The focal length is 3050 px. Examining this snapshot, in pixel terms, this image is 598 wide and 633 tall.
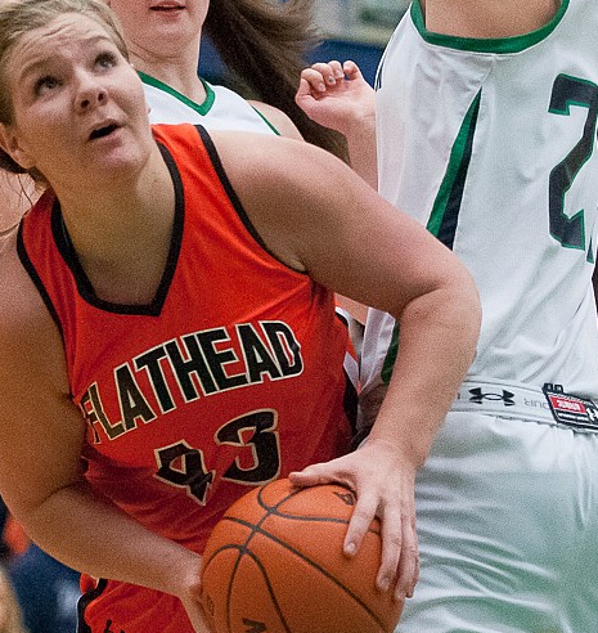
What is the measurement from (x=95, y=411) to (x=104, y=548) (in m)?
0.25

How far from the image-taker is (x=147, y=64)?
6454 mm

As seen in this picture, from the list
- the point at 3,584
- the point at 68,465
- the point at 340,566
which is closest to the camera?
the point at 340,566

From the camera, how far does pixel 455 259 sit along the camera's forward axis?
15.7 feet

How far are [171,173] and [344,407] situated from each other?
21.4 inches

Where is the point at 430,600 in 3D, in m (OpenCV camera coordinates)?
(0.20, 0.43, 4.62)

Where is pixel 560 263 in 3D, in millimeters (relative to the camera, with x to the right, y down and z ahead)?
(420, -86, 4917)

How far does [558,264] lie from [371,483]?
65cm

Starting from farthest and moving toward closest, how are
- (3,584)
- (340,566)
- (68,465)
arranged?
(3,584), (68,465), (340,566)

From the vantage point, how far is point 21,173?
5.31 meters

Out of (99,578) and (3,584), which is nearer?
(99,578)

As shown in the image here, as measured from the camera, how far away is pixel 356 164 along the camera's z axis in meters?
6.03

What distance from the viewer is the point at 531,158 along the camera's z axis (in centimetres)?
490

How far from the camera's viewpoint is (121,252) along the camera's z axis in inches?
191

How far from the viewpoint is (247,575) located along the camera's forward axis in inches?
175

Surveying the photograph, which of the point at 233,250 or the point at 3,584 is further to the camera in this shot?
the point at 3,584

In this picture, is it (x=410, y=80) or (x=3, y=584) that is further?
(x=3, y=584)

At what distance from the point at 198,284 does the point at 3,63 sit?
50 centimetres

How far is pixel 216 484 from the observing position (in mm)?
5099

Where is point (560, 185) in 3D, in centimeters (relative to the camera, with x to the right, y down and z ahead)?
(42, -21, 494)

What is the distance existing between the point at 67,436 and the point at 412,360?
0.73 metres

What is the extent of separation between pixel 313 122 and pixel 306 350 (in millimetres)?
1842

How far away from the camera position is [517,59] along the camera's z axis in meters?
4.89
